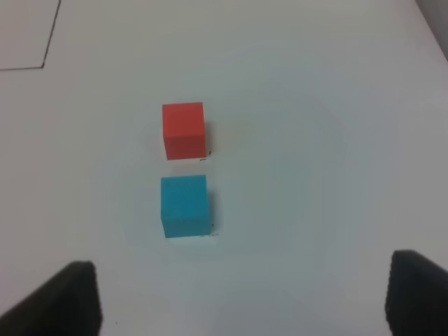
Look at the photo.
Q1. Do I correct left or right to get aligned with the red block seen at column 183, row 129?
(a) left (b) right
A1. a

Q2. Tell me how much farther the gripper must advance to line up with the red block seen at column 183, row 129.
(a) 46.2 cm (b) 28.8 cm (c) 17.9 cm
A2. b

